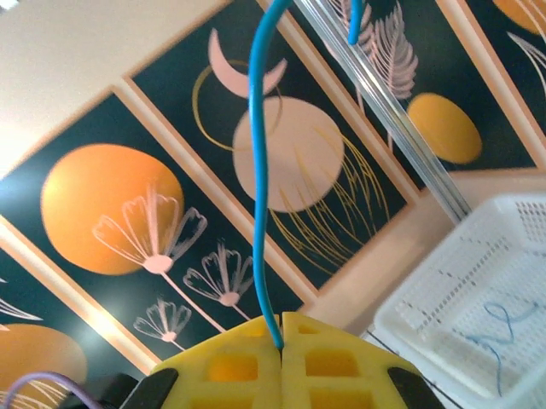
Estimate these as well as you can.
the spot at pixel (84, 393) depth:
0.33 m.
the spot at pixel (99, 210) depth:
0.66 m.
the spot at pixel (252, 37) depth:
0.71 m.
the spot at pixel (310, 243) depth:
0.78 m.
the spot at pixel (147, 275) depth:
0.69 m.
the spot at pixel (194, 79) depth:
0.69 m.
